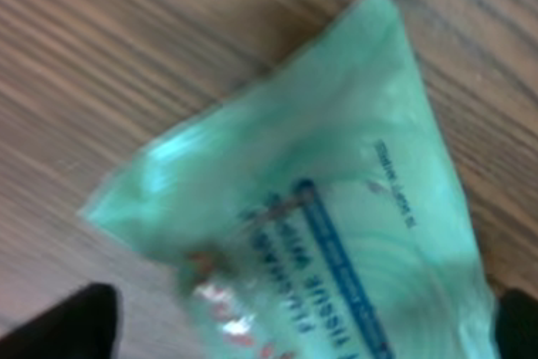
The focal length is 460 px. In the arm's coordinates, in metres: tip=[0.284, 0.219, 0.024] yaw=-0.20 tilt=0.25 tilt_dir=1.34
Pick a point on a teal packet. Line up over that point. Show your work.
Teal packet: at (293, 197)
Going straight down, the gripper lands at: (308, 253)
Offset right in the image ≈ -0.005 m
Offset up in the image ≈ 0.014 m
Image right, in the arm's axes = (cos(yaw), sin(yaw)) = (cos(-0.20), sin(-0.20)) = (0.980, -0.199)
Image up, in the arm's axes = (-sin(yaw), cos(yaw)) = (0.199, 0.980)
Move = offset right × image right + offset up × image up = -0.005 × (0.980, -0.199) + 0.014 × (0.199, 0.980) = (-0.002, 0.015) m
Goal = tip + move = (0.284, 0.219) + (-0.002, 0.015) = (0.282, 0.234) m
Distance to move = √((-0.002)² + 0.015²) = 0.015 m
Lined up before the move (within 0.02 m)? 0.015 < 0.02, so yes
